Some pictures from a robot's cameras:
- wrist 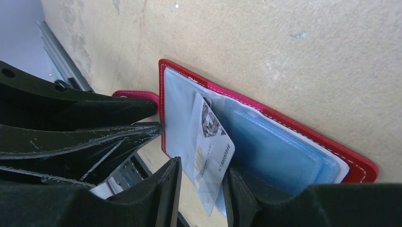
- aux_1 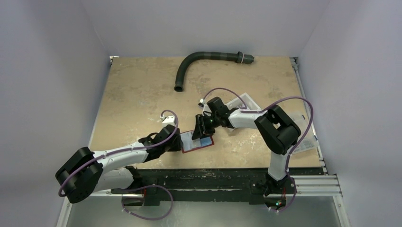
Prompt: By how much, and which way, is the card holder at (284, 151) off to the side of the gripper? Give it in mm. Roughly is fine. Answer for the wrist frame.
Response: Right 46 mm

